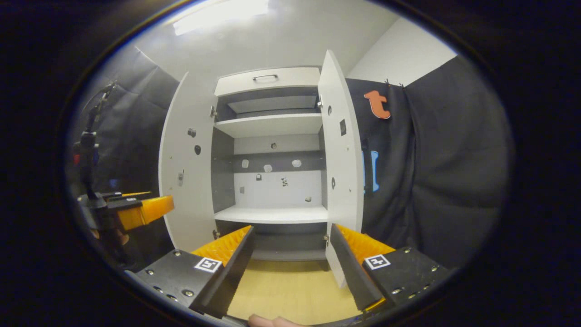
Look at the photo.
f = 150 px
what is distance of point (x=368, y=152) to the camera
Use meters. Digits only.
0.875

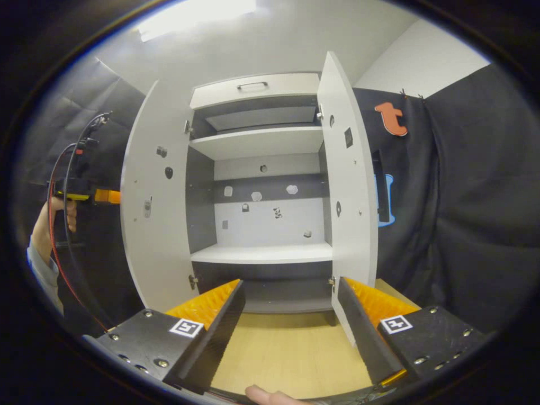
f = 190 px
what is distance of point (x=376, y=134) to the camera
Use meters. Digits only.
0.814

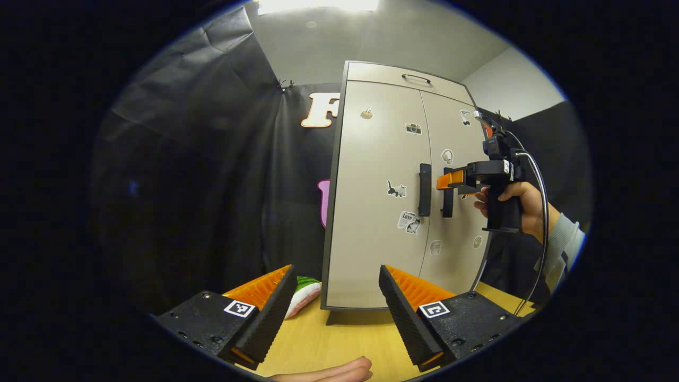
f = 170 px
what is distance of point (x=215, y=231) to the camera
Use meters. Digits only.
0.484

